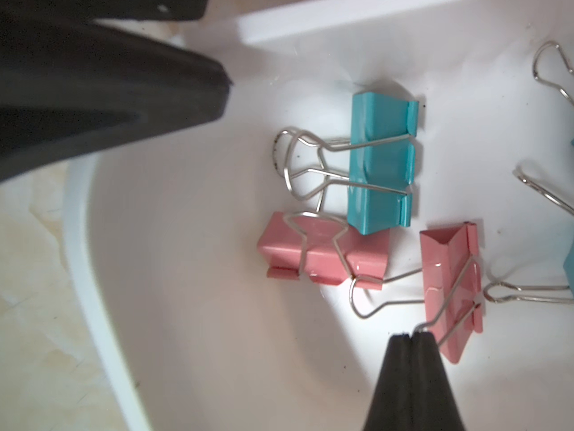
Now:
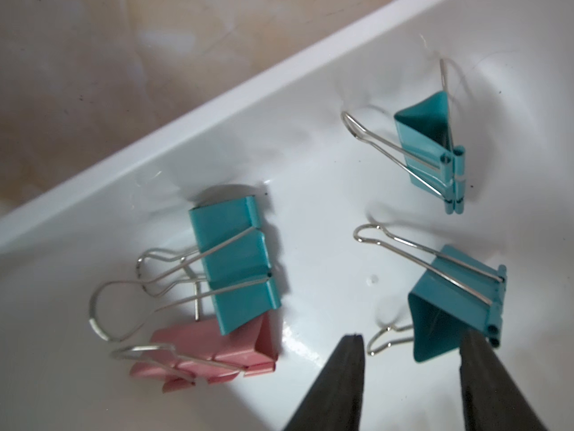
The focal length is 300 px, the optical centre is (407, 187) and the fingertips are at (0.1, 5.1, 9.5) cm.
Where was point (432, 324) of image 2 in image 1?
out of view
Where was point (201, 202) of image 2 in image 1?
[369, 90]
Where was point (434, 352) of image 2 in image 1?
out of view
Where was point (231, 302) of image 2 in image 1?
[375, 204]
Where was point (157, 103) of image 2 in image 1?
out of view
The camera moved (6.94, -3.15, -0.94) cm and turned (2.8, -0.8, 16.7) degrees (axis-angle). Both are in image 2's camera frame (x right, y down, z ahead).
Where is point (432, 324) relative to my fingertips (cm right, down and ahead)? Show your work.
Match in image 1: out of view, so can't triangulate
Depth ≈ 11.2 cm
Right of the camera ≈ 0.9 cm
Down from the camera ≈ 4.8 cm
From the fingertips = (right, down, depth) − fingertips = (0.9, 4.8, 11.2) − (0.1, 5.1, 9.5) = (0.8, -0.3, 1.7) cm
Between the fingers? no
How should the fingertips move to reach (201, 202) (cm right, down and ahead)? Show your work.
Match in image 1: (369, 90)
Lens distortion: small
Without the rotation = (369, 90) rotated by (-2.8, 0.8, -16.7) degrees = (350, 120)
Parallax in x = 350 − 201 = 149 px
Pixels from centre = 350 − 407 = -57 px
Depth = (focal length × move right − pixels from centre × move ahead) / parallax = (300 × 6.94 − (-57) × (-0.94)) / 149 = (2082 − 53.58) / 149 = 2028.42 / 149 = 13.6 cm
Right of the camera = (x − centre x) × depth / focal length = (201 − 407) × 13.6 / 300 = -9.3 cm
Down from the camera = (y − centre y) × depth / focal length = (202 − 187) × 13.6 / 300 = 0.7 cm
From the fingertips = (right, down, depth) − fingertips = (-9.3, 0.7, 13.6) − (0.1, 5.1, 9.5) = (-9.4, -4.4, 4.1) cm
Between the fingers? no
